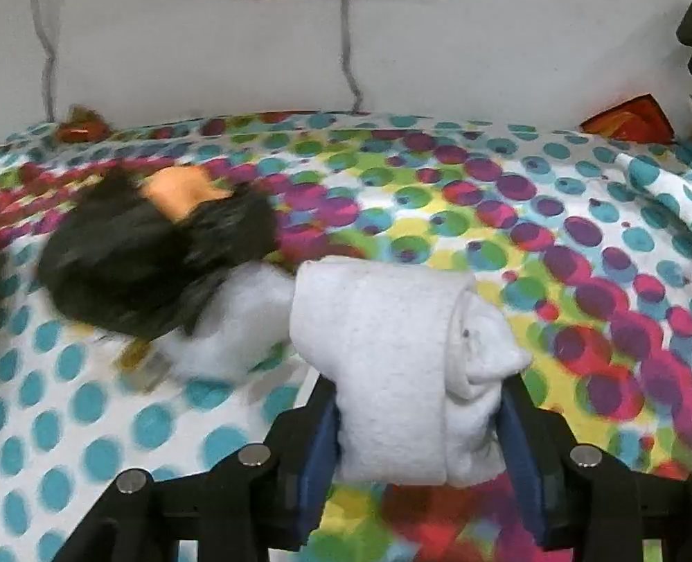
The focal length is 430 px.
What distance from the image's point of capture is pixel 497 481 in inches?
5.96

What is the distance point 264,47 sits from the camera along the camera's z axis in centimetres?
32.6

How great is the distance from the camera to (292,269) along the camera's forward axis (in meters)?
0.242

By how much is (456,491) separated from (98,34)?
0.478 metres

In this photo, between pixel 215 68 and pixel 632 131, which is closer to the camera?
pixel 632 131

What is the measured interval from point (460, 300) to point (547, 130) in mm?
301

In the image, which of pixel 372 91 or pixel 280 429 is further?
pixel 372 91

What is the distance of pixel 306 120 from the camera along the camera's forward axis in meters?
0.353

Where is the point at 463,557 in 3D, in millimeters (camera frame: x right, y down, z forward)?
(40, 106, 133)

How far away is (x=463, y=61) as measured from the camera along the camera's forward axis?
30.7 centimetres

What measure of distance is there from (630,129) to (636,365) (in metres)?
0.246

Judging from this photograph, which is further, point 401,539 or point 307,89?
point 307,89

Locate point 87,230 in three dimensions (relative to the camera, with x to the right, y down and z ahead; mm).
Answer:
(-87, -15, 122)

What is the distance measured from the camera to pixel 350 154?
0.316 meters

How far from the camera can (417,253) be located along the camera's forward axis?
0.241 meters

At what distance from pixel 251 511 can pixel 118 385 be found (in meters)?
0.168

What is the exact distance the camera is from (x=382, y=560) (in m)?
0.137

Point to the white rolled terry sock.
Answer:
[399,371]
